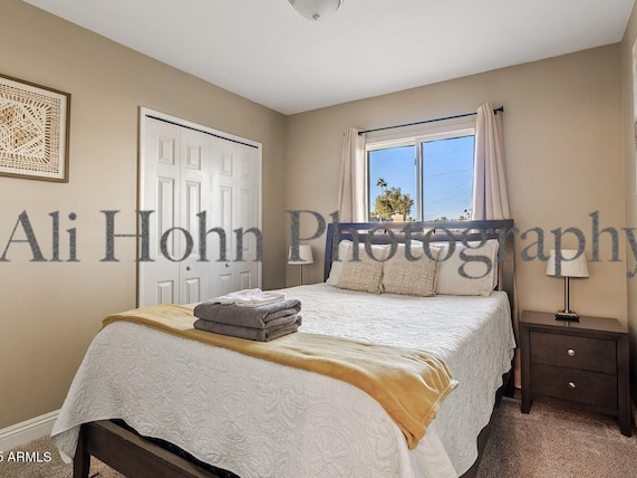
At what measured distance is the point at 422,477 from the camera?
105 cm

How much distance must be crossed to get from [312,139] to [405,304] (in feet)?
8.22

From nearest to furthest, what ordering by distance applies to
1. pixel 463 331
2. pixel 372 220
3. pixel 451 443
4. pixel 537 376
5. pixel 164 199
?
pixel 451 443, pixel 463 331, pixel 537 376, pixel 164 199, pixel 372 220

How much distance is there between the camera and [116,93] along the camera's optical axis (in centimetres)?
281

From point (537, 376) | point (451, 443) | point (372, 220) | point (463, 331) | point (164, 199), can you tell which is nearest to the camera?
point (451, 443)

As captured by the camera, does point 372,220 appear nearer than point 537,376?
No

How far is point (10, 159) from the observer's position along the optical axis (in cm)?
227

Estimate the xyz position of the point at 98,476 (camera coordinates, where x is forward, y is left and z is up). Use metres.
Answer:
(1.93, 1.14, -1.23)

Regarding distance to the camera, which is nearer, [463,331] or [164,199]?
[463,331]

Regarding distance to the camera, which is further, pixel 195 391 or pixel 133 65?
pixel 133 65

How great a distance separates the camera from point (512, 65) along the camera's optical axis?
3.05 metres

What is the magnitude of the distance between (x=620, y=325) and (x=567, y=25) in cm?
210

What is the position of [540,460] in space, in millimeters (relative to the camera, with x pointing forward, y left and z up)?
(1988, -1232, -1227)

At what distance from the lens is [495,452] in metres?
2.06

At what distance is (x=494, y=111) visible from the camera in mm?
3104

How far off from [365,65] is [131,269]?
100 inches

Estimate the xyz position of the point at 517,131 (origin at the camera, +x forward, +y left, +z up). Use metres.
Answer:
(3.05, -1.69, 0.91)

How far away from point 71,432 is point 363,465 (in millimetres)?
1609

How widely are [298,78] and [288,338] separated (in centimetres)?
268

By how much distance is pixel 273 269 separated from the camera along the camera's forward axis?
4.29 m

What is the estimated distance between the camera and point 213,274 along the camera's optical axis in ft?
11.7

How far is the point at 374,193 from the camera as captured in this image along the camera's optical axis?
12.8ft

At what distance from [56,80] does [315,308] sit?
89.7 inches
